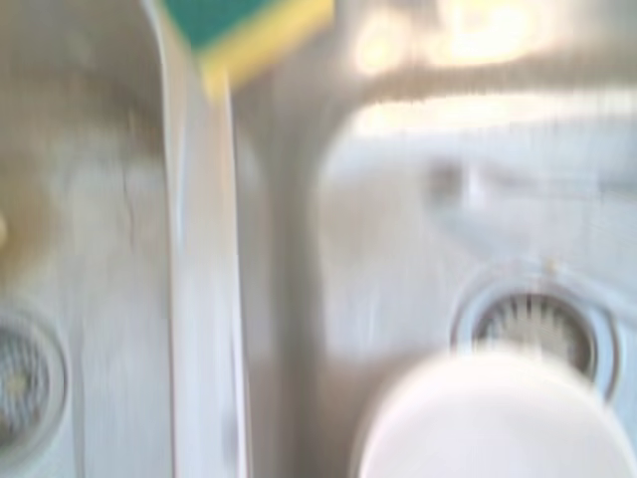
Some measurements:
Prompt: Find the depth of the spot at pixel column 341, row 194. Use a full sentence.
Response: Relative to the camera, the spot at pixel column 341, row 194 sits at a depth of 46.6 centimeters.

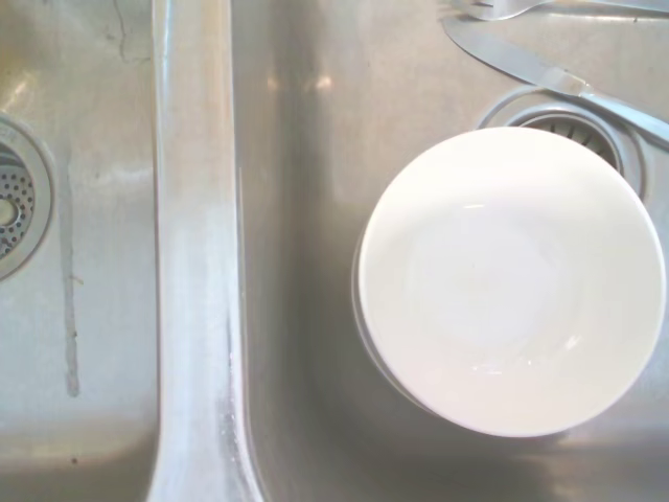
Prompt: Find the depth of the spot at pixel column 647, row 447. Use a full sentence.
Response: Relative to the camera, the spot at pixel column 647, row 447 sits at a depth of 41.6 centimeters.

